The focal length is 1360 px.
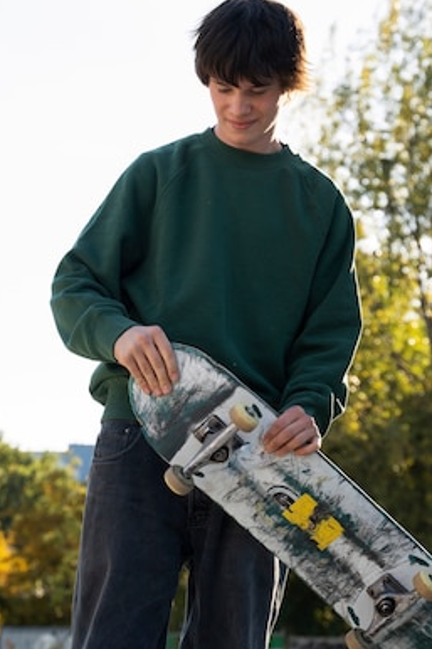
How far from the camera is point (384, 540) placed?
3.26 metres

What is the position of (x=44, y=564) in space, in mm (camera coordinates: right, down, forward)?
(-6888, 9622, 54936)

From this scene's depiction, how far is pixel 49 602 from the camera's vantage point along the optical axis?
5292 centimetres

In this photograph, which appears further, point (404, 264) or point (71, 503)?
point (71, 503)

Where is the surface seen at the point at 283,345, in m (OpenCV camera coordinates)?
(0.17, 0.05, 3.44)

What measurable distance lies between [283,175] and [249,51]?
374mm

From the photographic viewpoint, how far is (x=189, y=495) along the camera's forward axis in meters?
3.29

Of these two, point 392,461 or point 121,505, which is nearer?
point 121,505

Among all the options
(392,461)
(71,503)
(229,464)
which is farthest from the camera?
(71,503)

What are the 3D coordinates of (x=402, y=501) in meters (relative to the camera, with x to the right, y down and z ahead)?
(4.05, 3.85, 29.53)

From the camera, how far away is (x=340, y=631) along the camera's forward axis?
3450 cm

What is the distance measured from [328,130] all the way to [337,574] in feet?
88.6

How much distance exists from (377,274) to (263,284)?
25.8 meters

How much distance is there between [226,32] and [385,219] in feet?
87.7

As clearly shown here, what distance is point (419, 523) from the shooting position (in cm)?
2969

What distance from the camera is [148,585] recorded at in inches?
125

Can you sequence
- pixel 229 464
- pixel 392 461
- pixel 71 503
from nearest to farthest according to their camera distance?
pixel 229 464 < pixel 392 461 < pixel 71 503

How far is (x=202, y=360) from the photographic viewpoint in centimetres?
316

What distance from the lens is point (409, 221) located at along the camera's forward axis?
29748 millimetres

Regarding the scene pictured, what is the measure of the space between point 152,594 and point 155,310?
696 millimetres

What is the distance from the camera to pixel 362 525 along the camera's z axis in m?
3.26

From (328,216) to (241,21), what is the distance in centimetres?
57

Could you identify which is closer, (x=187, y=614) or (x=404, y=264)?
(x=187, y=614)
